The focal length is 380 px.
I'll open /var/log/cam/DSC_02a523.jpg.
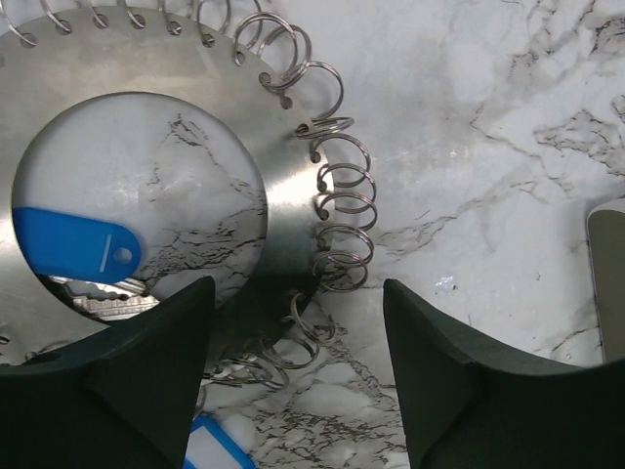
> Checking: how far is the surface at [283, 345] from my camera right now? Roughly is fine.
Close to 16 centimetres.
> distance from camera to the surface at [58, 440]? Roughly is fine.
6 centimetres.
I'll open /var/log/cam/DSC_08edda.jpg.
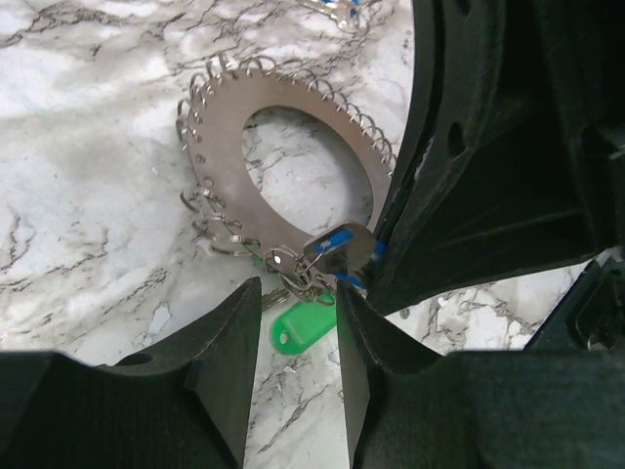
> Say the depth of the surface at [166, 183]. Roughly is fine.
19 centimetres from the camera.
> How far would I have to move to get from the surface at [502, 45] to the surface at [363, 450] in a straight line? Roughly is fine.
Roughly 8 centimetres.
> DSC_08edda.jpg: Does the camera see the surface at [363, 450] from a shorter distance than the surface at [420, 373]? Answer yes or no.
no
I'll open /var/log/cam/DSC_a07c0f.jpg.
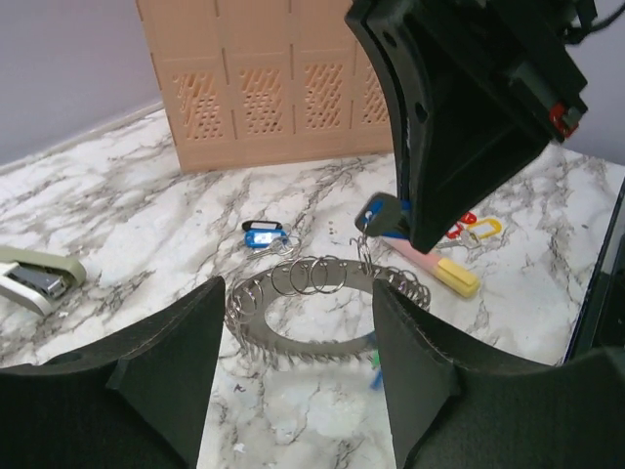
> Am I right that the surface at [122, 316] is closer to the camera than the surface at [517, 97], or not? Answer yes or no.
no
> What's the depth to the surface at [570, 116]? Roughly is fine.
16 centimetres, roughly.
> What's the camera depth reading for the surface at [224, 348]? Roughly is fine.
34 centimetres, roughly.
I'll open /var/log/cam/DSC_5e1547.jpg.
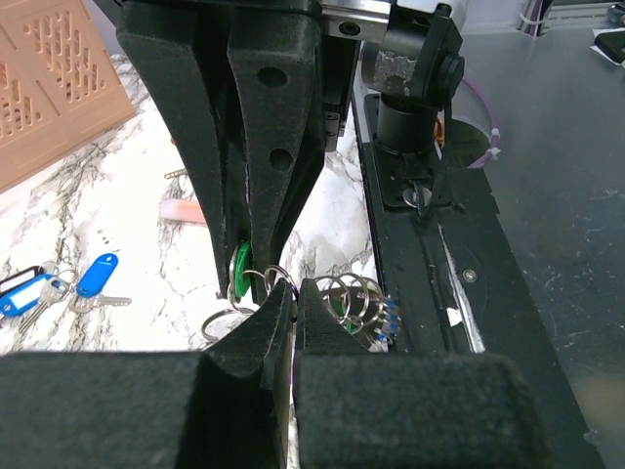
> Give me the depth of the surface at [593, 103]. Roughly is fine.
Around 48 centimetres.
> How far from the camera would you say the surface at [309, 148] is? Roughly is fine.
I'd estimate 16 centimetres.
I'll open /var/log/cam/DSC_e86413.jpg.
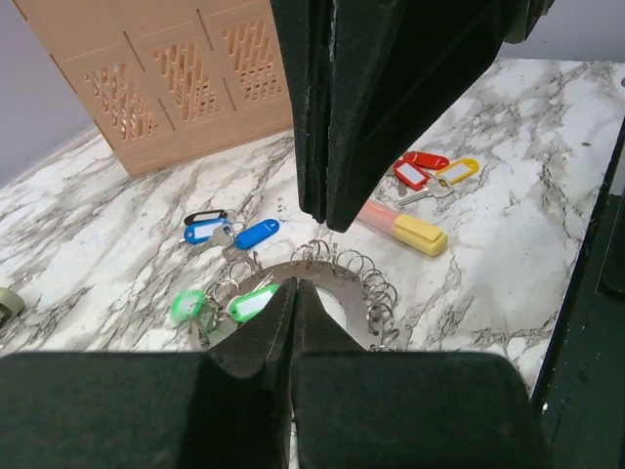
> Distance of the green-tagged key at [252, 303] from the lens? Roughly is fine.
The depth is 32 centimetres.
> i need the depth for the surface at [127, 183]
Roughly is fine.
That's 50 centimetres.
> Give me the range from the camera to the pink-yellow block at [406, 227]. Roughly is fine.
Estimated at 32 centimetres.
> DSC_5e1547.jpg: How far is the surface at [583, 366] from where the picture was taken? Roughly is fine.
About 29 centimetres from the camera.
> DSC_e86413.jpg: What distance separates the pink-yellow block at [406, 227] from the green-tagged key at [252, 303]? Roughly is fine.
Around 14 centimetres.
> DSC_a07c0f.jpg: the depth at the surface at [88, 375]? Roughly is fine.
The depth is 6 centimetres.
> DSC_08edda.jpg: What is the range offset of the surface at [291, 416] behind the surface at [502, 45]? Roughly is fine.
Approximately 12 centimetres.
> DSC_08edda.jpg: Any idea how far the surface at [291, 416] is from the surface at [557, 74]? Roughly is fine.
approx 18 centimetres
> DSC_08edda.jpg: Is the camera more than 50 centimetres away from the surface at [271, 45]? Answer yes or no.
no
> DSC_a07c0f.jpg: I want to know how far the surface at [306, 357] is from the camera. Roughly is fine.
About 34 centimetres.
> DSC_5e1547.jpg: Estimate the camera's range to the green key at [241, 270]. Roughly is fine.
About 16 centimetres from the camera.
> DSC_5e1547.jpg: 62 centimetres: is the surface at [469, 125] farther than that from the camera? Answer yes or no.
no
